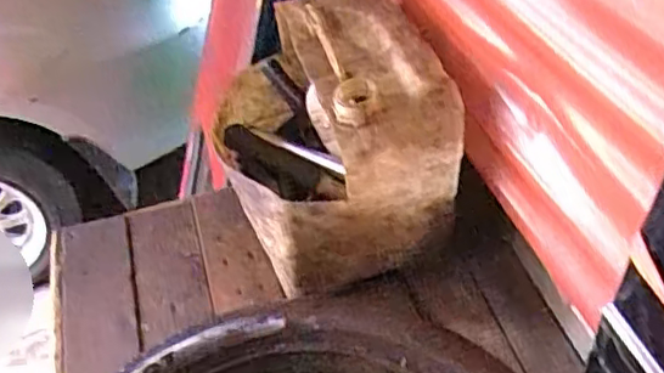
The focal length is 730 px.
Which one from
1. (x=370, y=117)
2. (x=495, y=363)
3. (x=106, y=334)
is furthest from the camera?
(x=106, y=334)

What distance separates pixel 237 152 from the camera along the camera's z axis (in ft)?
3.279

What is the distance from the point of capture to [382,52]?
89.5 cm

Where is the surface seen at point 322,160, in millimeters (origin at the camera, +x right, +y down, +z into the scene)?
(-12, -35, 982)

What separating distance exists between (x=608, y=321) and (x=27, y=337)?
5.018ft

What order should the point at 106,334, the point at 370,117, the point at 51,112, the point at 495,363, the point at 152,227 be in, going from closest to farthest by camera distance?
the point at 495,363, the point at 370,117, the point at 106,334, the point at 152,227, the point at 51,112

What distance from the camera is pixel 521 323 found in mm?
906

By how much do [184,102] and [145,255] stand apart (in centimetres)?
76.3

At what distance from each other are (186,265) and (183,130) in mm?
790

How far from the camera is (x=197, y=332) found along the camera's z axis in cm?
76.5

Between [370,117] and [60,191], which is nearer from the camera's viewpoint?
[370,117]

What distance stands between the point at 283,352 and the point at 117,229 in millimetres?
439

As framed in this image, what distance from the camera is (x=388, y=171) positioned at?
819 millimetres

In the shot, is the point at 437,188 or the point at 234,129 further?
the point at 234,129

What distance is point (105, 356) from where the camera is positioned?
933mm

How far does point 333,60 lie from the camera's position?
36.37 inches

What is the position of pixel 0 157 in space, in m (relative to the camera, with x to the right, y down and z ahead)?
(-0.727, -0.066, 1.627)

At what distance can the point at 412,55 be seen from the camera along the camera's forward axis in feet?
2.874

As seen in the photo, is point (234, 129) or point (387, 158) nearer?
point (387, 158)

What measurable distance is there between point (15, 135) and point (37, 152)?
69mm

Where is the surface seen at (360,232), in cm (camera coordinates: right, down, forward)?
(3.5, 5.5, 88.9)

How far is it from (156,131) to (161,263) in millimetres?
783

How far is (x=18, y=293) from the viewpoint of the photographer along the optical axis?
174.7 centimetres
